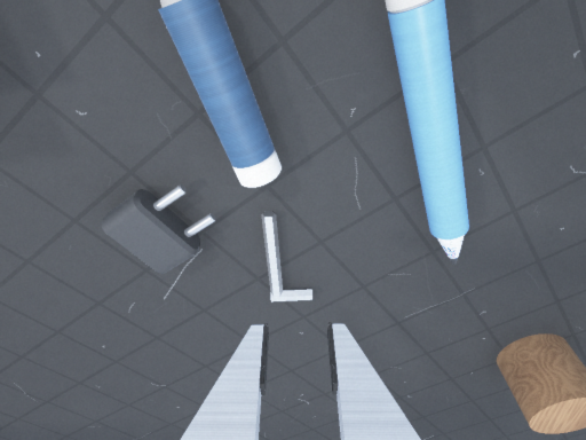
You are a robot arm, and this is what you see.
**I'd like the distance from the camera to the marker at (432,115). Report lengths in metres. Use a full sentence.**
Relative to the camera, the marker at (432,115) sits at a depth of 0.128 metres.

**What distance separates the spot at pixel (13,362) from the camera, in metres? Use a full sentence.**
Relative to the camera, the spot at pixel (13,362) sits at a depth of 0.244 metres.

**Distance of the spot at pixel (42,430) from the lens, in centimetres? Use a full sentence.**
Along the camera's viewing axis, the spot at pixel (42,430) is 30.4 centimetres out.

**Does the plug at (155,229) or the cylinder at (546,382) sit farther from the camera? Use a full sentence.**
Of the plug at (155,229) and the cylinder at (546,382), the camera is farther from the cylinder.

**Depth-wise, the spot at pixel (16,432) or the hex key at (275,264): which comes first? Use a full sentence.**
Checking the spot at pixel (16,432) against the hex key at (275,264), the one with less depth is the hex key at (275,264).

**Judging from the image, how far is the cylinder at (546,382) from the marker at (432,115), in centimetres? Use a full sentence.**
A straight line from the cylinder at (546,382) to the marker at (432,115) would be 19.3 centimetres long.

